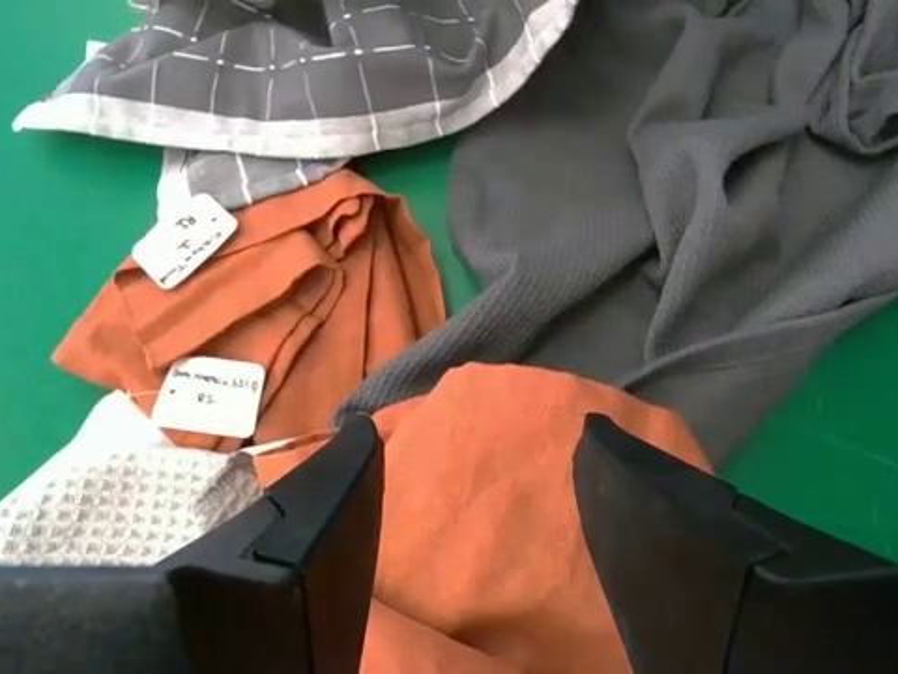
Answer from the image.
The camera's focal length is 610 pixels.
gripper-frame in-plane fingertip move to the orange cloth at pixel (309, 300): 0.07 metres to the left, 0.03 metres down
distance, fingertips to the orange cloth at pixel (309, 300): 0.20 metres
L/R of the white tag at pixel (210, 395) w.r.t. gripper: Left
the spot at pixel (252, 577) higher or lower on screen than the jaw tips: Lower
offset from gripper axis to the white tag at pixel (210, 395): 0.11 metres to the left, 0.07 metres down
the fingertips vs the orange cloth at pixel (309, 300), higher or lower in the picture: Lower
